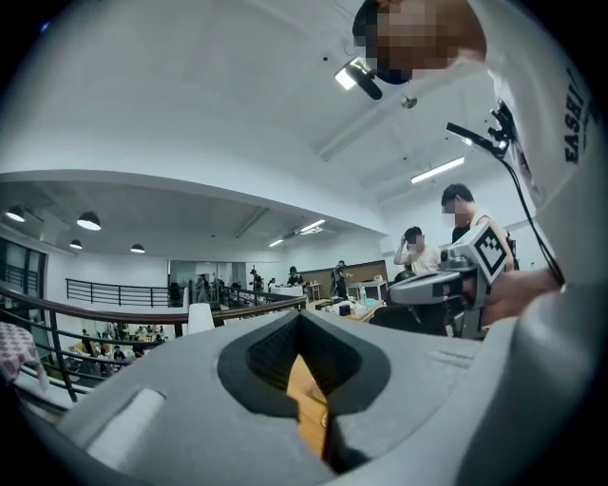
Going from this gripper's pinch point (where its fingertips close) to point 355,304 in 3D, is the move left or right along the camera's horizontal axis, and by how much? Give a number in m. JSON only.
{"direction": "right", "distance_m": 0.640}

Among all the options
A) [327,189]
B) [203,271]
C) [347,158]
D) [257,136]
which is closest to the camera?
[257,136]

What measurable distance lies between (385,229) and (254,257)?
4.76m

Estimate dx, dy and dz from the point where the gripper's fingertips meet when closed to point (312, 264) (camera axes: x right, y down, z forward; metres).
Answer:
(0.407, 0.883, 5.589)

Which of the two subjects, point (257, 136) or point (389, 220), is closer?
point (257, 136)

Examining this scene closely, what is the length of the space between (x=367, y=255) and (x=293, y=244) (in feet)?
9.38

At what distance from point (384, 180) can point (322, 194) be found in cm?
211.3

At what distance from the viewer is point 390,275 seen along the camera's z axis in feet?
12.99

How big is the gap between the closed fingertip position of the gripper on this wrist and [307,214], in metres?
2.04

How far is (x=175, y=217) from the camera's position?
158.13 inches

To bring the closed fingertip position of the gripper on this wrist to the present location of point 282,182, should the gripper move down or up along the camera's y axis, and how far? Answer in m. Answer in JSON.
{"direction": "up", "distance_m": 0.837}

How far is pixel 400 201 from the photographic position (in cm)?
382.4

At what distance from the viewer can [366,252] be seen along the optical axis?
190.58 inches

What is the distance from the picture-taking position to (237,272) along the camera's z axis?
533.4cm

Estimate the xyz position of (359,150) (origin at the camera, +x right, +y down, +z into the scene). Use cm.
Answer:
(120.9, -190.2, 259.0)

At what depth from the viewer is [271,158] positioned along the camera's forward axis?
1.81 metres

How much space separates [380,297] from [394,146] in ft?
13.06

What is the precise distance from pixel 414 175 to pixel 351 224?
244.1 cm

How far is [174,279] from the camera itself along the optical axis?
14.955 feet

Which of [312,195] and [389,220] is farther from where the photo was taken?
[389,220]

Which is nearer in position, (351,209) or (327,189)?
(327,189)

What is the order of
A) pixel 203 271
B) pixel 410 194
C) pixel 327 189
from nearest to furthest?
1. pixel 327 189
2. pixel 410 194
3. pixel 203 271

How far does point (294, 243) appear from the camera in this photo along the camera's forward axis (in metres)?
5.76

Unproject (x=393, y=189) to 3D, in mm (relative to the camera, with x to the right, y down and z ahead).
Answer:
(2751, -1553, 3727)

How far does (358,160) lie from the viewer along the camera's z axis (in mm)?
2874

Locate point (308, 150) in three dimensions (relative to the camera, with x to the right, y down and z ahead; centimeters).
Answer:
(12.3, -170.5, 242.6)

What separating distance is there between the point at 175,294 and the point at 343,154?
7840 millimetres
